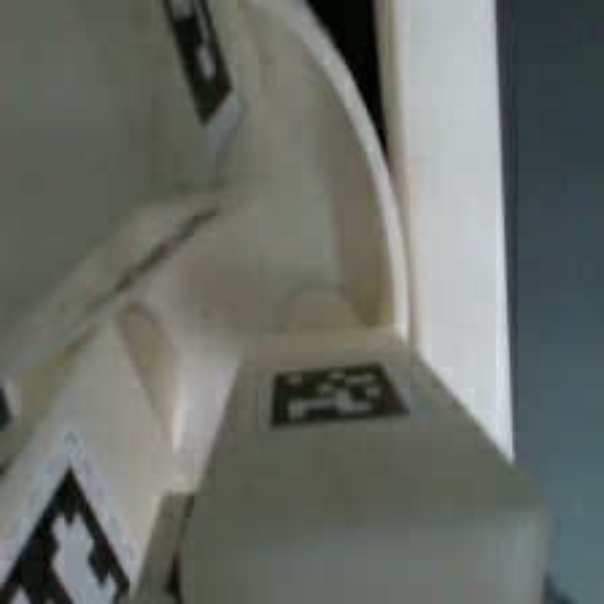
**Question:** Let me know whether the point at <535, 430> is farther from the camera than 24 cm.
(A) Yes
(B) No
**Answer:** (B)

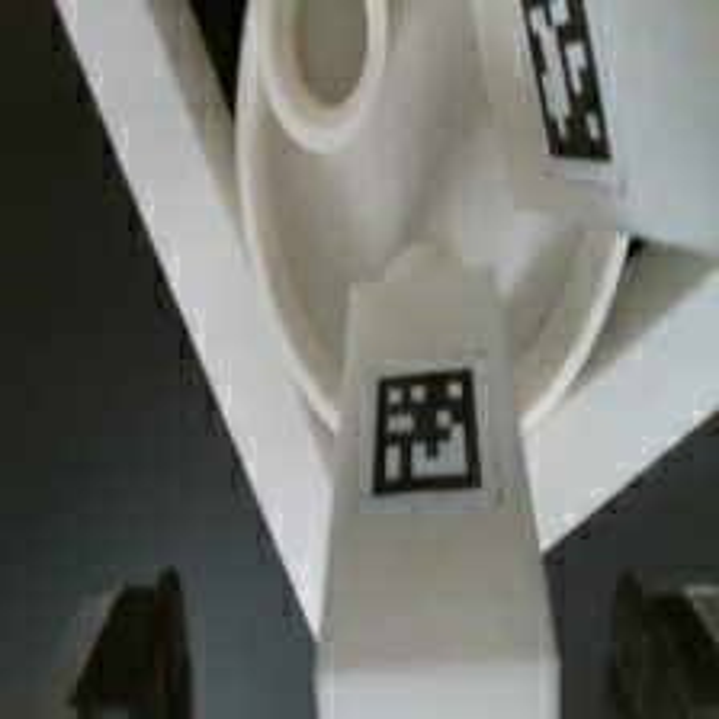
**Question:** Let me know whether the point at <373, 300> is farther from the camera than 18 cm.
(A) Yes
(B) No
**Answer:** (B)

